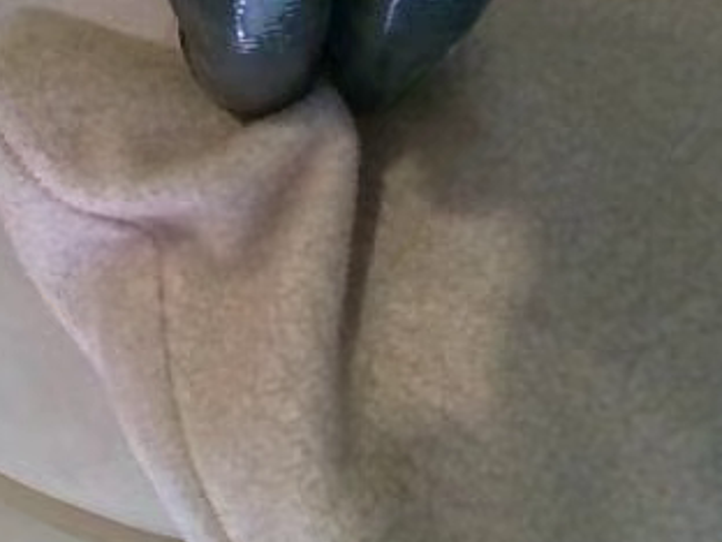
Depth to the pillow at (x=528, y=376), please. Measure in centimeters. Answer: 9.5 centimeters
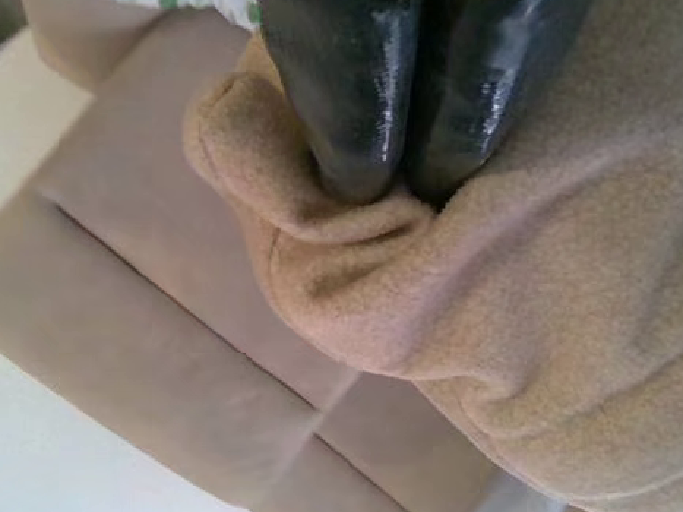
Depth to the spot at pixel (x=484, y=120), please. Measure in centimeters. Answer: 6.9 centimeters
